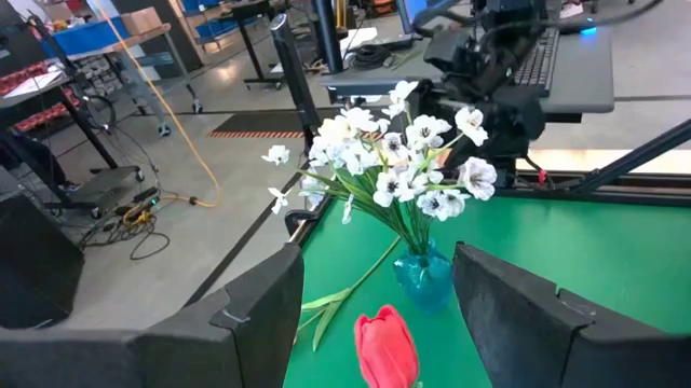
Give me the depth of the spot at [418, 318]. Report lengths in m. 0.54
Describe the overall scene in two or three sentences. The view looks between two black gripper fingers at a green work surface holding a vase of white flowers and a red flower. Behind it is a black robot arm near a desk with a keyboard. The surrounding room looks like a workshop or lab, with a grey floor, cables and work tables.
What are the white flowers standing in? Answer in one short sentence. The white flowers are in a blue translucent vase.
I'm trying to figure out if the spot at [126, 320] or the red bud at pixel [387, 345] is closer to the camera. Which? red bud at pixel [387, 345]
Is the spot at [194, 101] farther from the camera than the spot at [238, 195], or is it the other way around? spot at [194, 101]
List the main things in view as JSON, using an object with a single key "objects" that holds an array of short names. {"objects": ["white flowers", "vase", "red flower", "green tabletop", "black gripper fingers", "robot arm", "keyboard", "desk", "orange cable", "floor mat"]}
